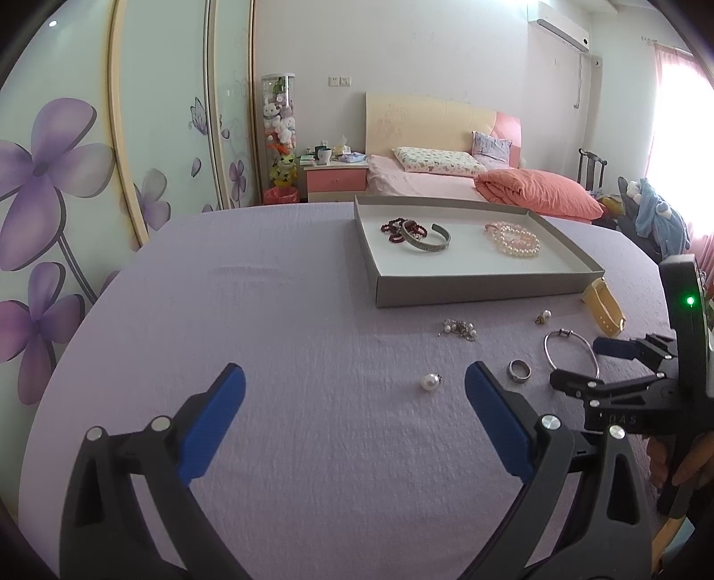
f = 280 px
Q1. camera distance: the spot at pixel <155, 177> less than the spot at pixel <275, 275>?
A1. No.

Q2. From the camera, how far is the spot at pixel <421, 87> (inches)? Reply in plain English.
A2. Roughly 68.3 in.

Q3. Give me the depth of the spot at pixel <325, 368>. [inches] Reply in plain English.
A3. 7.7 in.

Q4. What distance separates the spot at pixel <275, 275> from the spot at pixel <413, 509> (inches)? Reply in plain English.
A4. roughly 9.8 in

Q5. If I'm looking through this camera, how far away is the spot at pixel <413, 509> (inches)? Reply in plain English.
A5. Close to 4.5 in.

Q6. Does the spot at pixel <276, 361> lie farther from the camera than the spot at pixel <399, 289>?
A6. No.

